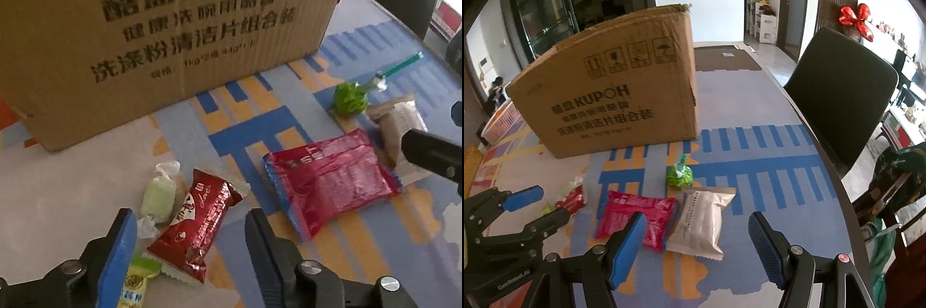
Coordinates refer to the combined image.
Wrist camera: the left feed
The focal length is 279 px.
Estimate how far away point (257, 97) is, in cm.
19.0
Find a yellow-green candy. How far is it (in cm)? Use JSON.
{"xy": [128, 302], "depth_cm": 11.4}
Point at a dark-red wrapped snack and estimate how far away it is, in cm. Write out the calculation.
Position in the image: (197, 223)
Edges: (174, 266), (222, 178)
Span in the image = √((222 − 174)² + (266 − 178)²) = 100 px
Actual span ≈ 5.0 cm
Distance from the camera = focal length × actual span ÷ span in the image = 279 × 5.0 ÷ 100 = 13.9 cm
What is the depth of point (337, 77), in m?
0.20
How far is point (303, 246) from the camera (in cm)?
13.5
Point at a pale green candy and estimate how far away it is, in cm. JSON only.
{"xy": [158, 198], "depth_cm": 14.8}
